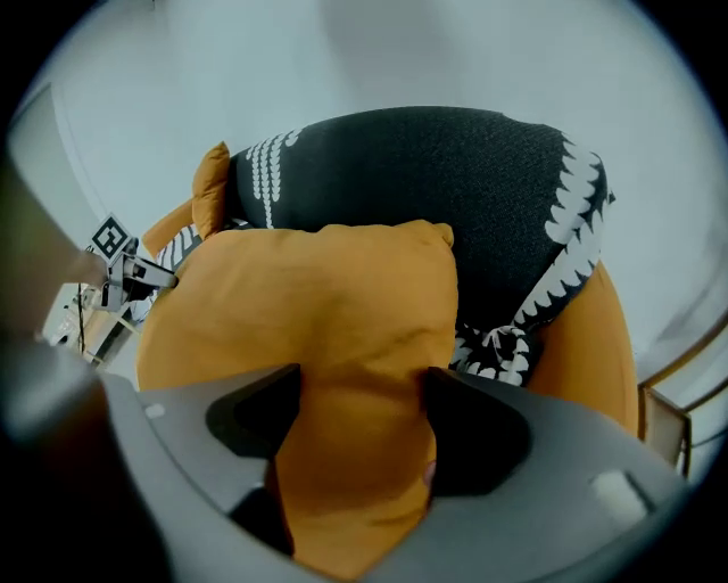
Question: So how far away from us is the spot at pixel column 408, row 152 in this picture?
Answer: 176 mm

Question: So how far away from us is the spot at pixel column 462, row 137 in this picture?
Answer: 138 mm

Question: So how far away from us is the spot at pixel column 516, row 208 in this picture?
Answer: 133 mm

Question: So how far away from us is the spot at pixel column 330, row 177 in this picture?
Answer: 255 mm

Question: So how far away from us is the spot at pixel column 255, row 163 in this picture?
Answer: 381 mm

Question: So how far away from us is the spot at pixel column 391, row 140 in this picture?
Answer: 182 mm

